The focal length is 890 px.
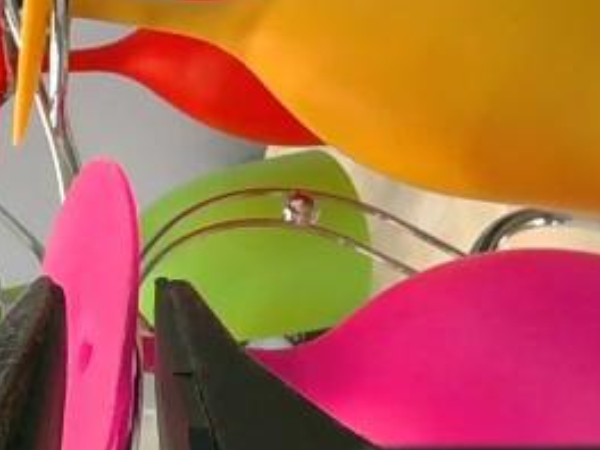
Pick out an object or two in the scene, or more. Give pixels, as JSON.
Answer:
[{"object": "pink wine glass", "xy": [546, 357]}]

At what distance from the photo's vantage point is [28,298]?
0.414 ft

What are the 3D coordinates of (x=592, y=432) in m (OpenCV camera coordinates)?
(0.056, 0.040, 0.189)

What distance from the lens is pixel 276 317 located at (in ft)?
1.313

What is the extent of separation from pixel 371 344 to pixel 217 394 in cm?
10.7

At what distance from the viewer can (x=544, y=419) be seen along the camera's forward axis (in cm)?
18.9

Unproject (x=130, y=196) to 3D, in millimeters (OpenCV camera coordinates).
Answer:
(-30, -5, 154)

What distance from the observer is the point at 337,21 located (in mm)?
223

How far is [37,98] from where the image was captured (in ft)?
0.703

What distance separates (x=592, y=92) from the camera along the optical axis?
0.738 feet

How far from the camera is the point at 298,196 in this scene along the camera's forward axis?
334 millimetres

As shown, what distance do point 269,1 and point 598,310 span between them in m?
0.105

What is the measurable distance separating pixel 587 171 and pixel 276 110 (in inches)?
5.11

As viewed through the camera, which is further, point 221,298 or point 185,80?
point 221,298

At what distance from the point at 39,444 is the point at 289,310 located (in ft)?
0.960

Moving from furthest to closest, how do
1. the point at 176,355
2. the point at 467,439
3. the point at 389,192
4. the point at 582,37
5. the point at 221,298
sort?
the point at 389,192, the point at 221,298, the point at 582,37, the point at 467,439, the point at 176,355

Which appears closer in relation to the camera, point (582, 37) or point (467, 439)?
point (467, 439)

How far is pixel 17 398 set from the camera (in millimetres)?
92
